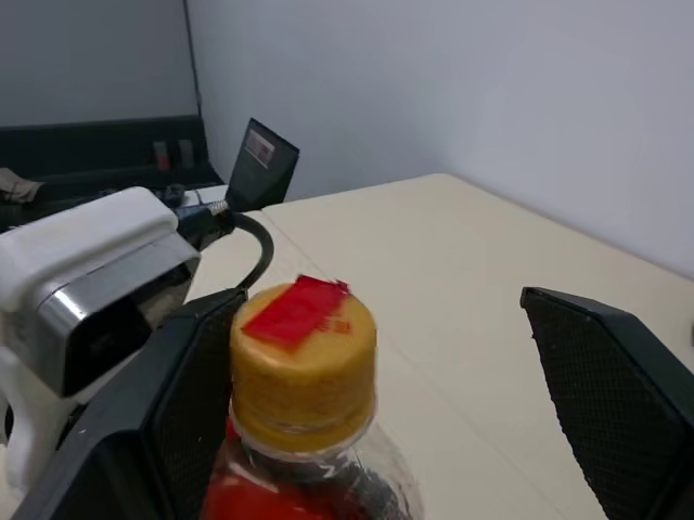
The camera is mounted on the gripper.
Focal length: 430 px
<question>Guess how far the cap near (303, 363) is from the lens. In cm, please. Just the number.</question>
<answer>7.5</answer>
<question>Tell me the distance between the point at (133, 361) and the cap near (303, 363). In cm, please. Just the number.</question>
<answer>2.7</answer>
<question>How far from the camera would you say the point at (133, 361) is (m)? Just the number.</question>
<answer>0.066</answer>
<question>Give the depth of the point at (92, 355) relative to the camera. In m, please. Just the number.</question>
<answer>0.101</answer>
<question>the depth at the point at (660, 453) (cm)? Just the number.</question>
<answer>6.1</answer>
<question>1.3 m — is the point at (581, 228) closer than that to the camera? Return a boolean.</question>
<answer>true</answer>
